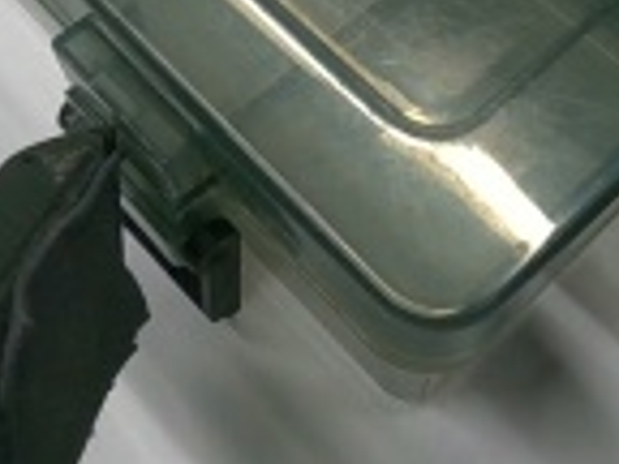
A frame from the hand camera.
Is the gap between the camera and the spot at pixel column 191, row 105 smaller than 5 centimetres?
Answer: No.
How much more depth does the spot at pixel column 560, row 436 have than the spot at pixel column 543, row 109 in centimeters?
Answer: 3.2 centimetres.
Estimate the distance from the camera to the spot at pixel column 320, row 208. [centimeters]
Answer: 8.6 centimetres.
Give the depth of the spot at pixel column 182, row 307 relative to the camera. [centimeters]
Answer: 13.0 centimetres.
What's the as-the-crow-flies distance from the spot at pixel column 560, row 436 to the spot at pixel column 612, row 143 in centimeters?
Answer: 4.8 centimetres.
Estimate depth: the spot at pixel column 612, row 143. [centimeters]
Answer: 8.9 centimetres.
